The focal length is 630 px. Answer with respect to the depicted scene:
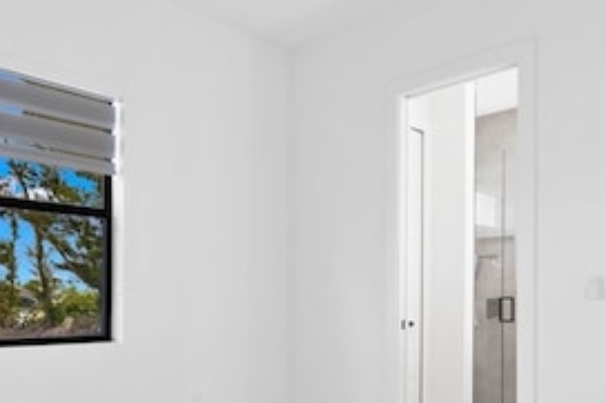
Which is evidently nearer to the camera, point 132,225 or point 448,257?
point 132,225

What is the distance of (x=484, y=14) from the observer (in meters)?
3.67

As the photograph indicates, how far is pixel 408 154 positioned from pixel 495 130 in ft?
7.08

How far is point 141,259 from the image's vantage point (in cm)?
366

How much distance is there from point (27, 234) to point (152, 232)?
0.68 meters

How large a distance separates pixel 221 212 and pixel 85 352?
128 centimetres

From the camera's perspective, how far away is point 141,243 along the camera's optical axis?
3.67m

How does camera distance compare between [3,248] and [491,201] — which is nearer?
[3,248]

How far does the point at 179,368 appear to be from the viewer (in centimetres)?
375

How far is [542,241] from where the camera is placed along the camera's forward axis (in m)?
3.23

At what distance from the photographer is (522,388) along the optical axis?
3.16 m

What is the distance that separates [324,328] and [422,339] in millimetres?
879

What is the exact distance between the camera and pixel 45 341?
3.24m

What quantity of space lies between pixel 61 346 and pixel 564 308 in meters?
2.60

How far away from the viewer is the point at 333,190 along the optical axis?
4344 millimetres

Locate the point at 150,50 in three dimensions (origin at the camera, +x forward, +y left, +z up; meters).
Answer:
(3.92, 0.90, 0.86)

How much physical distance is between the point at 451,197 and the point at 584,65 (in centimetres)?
165

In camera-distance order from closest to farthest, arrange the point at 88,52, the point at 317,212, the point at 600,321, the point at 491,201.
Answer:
1. the point at 600,321
2. the point at 88,52
3. the point at 317,212
4. the point at 491,201

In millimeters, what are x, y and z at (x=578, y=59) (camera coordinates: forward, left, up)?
(3252, -1344, 667)

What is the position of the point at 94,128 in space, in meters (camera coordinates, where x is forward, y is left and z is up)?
(3.61, 1.16, 0.38)

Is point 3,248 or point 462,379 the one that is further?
point 462,379

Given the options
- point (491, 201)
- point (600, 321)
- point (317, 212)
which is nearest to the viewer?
point (600, 321)

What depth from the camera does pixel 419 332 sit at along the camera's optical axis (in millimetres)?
4613
